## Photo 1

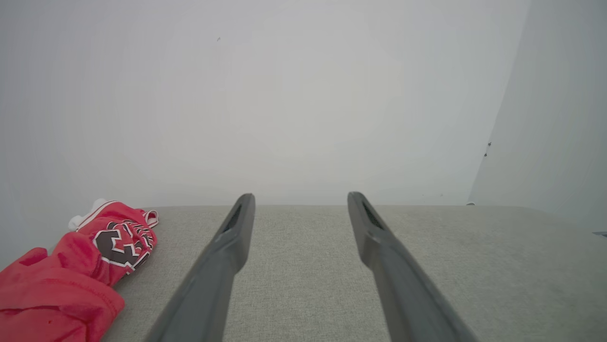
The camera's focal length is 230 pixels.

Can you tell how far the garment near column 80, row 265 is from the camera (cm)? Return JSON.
{"value_cm": 21.2}
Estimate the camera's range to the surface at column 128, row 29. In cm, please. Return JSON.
{"value_cm": 47.7}
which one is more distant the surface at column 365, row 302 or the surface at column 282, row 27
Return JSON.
{"value": "surface at column 282, row 27"}
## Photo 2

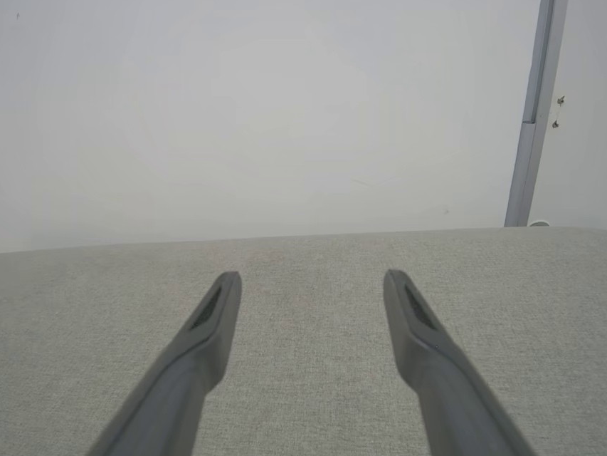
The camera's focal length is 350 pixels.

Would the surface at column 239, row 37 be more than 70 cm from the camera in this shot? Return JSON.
{"value": false}
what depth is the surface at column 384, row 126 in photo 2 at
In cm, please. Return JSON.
{"value_cm": 56.0}
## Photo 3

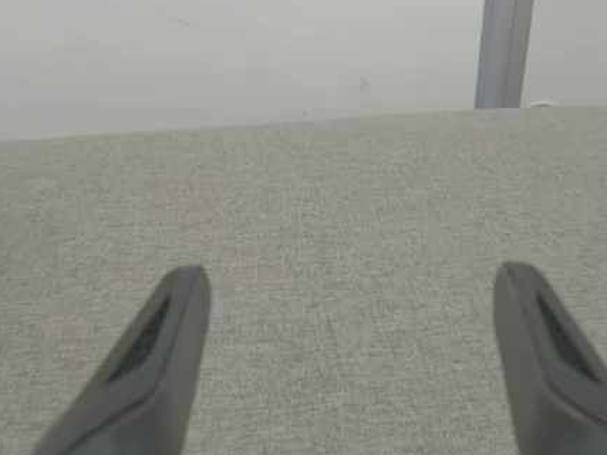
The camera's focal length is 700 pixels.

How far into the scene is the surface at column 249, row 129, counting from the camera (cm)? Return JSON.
{"value_cm": 40.9}
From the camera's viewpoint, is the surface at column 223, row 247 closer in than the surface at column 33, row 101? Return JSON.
{"value": true}
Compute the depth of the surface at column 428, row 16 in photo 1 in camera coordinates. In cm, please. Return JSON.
{"value_cm": 55.9}
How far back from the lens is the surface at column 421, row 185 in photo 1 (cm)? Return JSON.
{"value_cm": 71.8}
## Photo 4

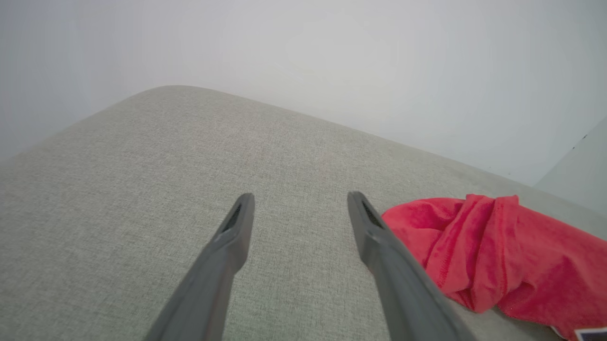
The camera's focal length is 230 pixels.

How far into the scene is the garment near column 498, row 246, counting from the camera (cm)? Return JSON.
{"value_cm": 18.2}
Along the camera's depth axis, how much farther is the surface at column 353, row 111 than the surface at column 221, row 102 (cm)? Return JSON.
{"value_cm": 18.8}
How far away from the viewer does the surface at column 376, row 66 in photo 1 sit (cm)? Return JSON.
{"value_cm": 57.9}
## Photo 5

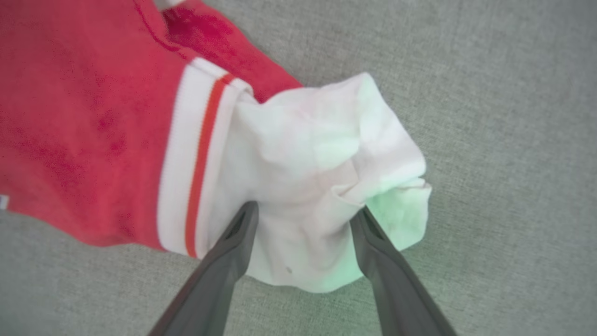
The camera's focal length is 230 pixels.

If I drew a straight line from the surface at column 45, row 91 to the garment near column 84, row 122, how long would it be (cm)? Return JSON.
{"value_cm": 2.5}
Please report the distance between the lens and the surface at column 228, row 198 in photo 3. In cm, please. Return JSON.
{"value_cm": 33.8}
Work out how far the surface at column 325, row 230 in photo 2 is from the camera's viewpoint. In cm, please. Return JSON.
{"value_cm": 65.5}
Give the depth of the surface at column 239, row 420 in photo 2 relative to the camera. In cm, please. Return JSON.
{"value_cm": 23.9}
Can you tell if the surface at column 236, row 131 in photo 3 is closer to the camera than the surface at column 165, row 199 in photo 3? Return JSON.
{"value": false}
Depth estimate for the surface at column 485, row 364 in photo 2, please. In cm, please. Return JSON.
{"value_cm": 25.7}
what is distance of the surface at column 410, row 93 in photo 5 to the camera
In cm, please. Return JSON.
{"value_cm": 10.4}
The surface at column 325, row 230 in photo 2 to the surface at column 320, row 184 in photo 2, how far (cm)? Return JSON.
{"value_cm": 9.2}
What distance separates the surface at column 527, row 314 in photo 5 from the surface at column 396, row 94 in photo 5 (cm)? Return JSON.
{"value_cm": 13.3}
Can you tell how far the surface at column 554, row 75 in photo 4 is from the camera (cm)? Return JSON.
{"value_cm": 51.1}
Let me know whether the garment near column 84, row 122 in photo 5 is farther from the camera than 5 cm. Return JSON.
{"value": true}
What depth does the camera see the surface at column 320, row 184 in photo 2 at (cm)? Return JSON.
{"value_cm": 61.5}
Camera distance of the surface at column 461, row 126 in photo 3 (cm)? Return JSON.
{"value_cm": 41.7}
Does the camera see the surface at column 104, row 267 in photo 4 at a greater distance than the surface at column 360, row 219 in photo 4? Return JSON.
{"value": true}
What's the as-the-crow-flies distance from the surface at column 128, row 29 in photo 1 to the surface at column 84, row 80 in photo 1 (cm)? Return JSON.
{"value_cm": 15.4}
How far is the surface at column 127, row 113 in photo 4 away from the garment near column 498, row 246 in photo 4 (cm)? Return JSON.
{"value_cm": 45.5}
